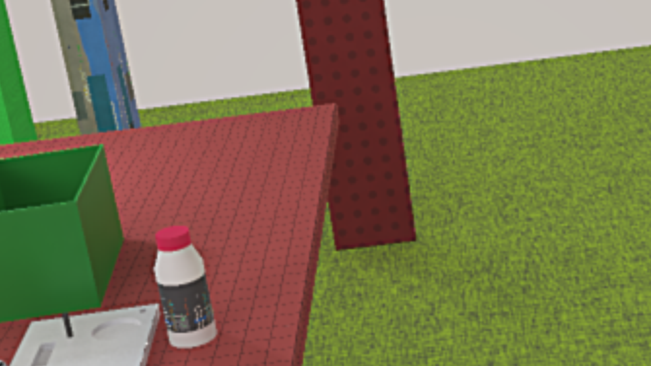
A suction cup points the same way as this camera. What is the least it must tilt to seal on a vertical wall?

Approximately 19°

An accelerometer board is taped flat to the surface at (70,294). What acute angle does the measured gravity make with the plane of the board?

Approximately 0°

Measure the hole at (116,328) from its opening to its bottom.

Approximately 6 mm

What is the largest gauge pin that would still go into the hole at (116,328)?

Approximately 46 mm

